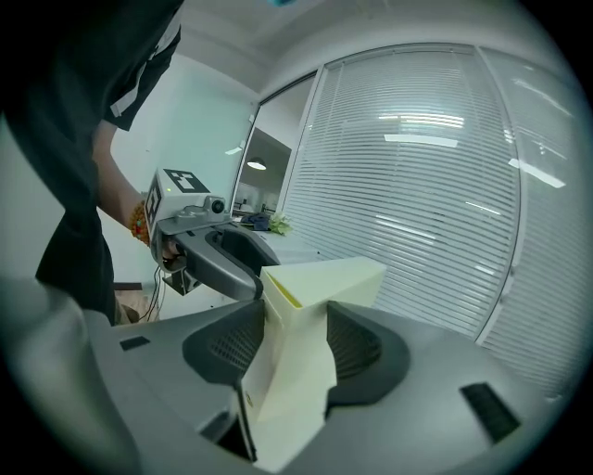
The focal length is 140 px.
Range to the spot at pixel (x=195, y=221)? 13.7 cm
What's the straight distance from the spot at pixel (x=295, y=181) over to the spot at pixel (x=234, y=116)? 154.5 cm
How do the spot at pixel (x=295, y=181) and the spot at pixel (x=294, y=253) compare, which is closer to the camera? the spot at pixel (x=294, y=253)
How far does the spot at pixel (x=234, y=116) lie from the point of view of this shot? 139.5 cm
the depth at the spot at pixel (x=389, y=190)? 49.1 cm
